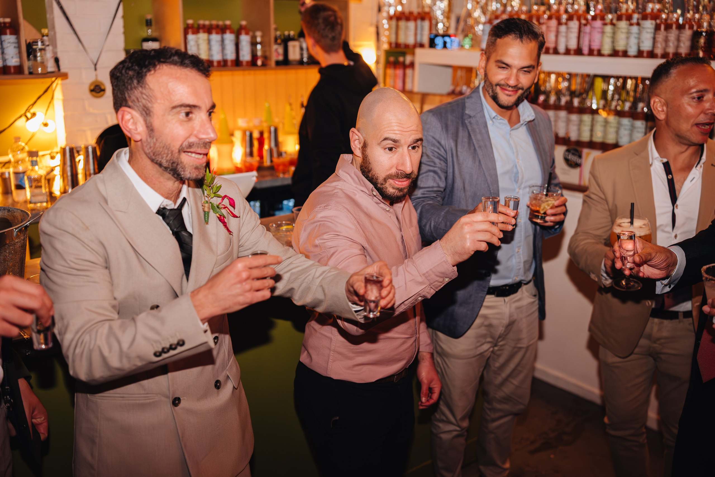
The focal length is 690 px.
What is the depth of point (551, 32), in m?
3.441
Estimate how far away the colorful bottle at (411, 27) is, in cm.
414.6
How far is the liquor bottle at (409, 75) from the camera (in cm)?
424.6
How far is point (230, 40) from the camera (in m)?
3.537
